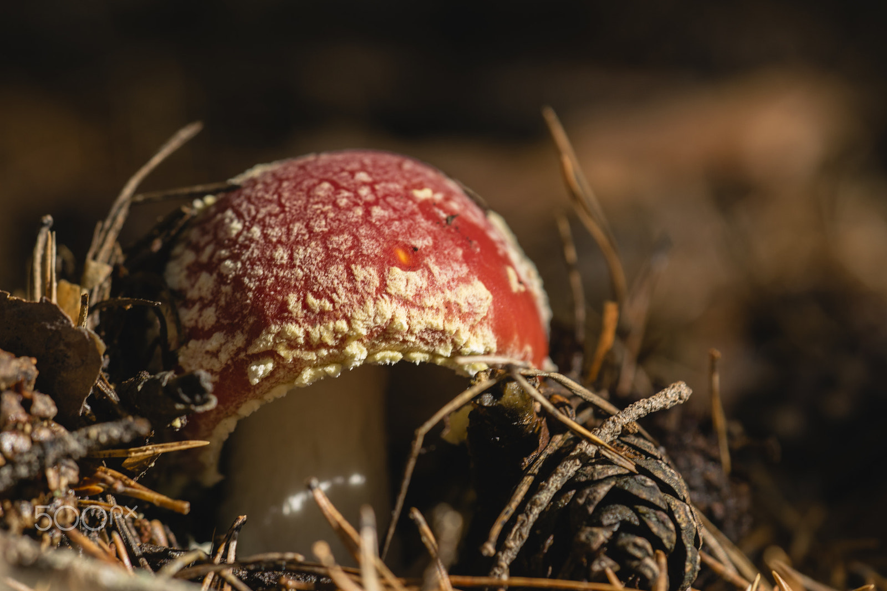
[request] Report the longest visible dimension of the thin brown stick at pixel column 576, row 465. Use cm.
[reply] 4.0
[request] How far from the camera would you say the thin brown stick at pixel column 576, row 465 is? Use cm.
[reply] 12.7
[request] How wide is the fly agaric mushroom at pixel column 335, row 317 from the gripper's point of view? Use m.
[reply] 0.061
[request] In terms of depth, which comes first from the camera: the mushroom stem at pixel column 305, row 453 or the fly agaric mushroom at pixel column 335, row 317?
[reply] fly agaric mushroom
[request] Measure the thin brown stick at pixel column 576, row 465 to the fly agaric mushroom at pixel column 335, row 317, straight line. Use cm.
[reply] 4.3
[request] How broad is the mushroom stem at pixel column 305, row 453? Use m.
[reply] 0.028
